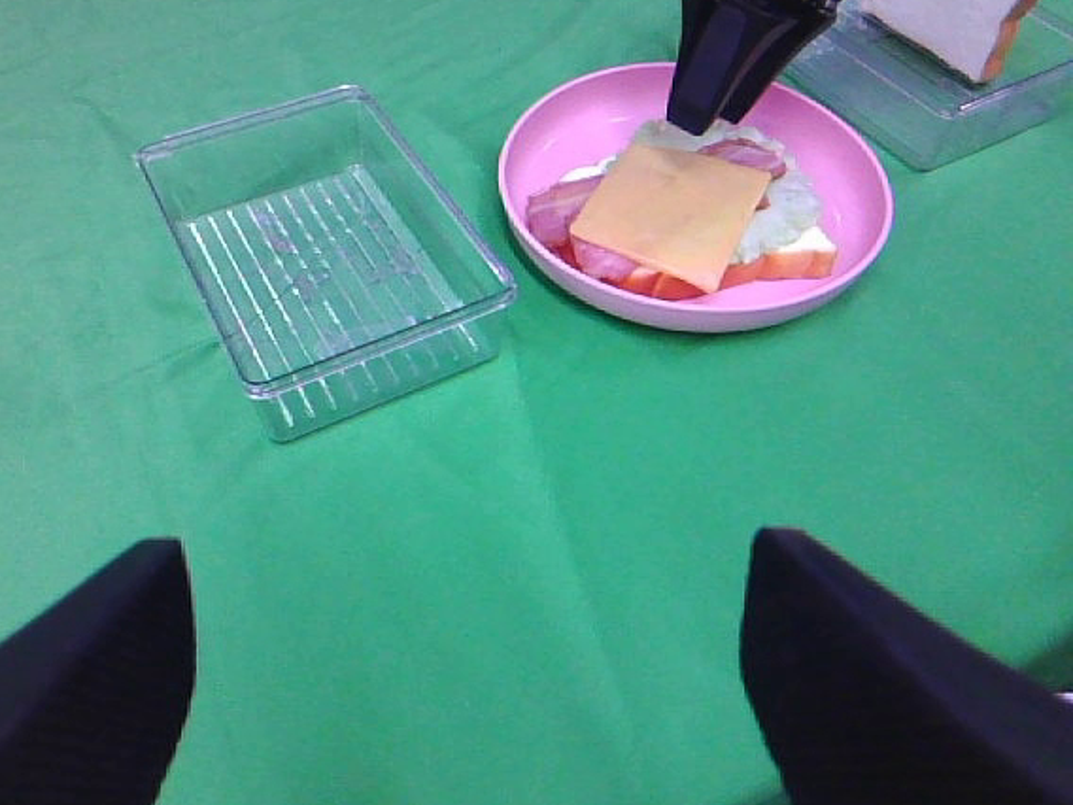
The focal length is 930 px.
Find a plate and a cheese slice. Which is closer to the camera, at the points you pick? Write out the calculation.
Plate: pixel (588, 119), depth ≈ 57.4 cm
Cheese slice: pixel (671, 210), depth ≈ 49.3 cm
Depths: 49.3 < 57.4
Closer: cheese slice
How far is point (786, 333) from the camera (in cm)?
47.7
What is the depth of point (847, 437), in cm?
43.5
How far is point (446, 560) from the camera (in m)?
0.394
